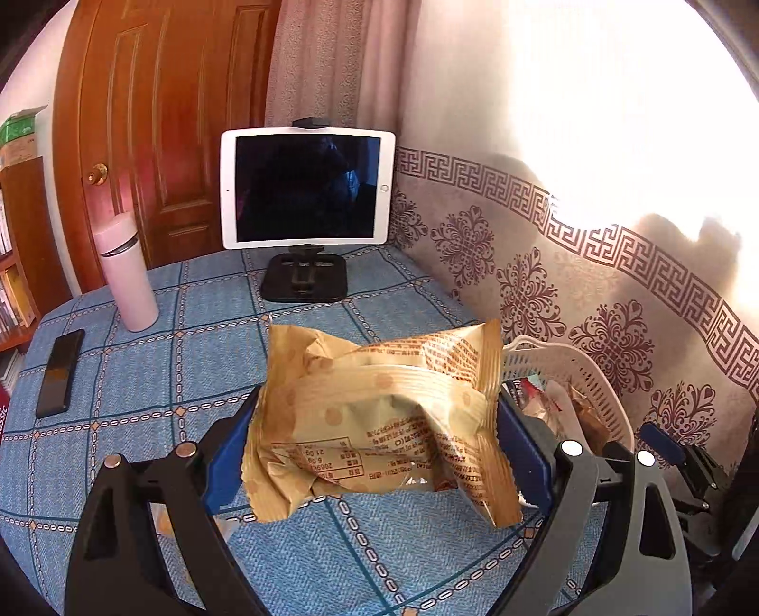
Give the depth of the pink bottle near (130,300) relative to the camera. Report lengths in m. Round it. 0.29
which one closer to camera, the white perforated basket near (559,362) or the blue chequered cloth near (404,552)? blue chequered cloth
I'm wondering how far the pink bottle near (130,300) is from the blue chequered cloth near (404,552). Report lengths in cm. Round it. 43
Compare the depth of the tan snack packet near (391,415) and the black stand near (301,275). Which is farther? black stand
